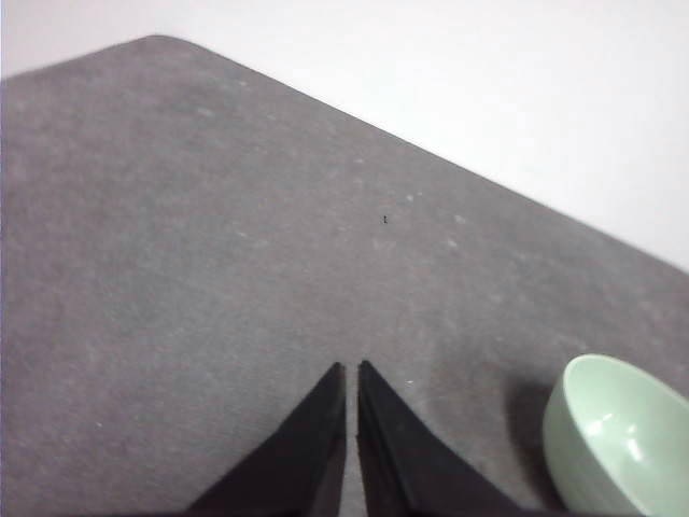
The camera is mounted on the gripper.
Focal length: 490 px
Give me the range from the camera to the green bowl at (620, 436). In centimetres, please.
Around 33.2 centimetres.
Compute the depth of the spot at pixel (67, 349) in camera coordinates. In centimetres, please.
Around 22.9 centimetres.
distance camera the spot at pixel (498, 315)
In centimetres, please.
Around 42.6 centimetres.
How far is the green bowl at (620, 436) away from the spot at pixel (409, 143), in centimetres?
Around 48.6 centimetres.
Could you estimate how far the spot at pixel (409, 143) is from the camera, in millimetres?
Around 711 millimetres.
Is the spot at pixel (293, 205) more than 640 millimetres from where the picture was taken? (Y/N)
N.
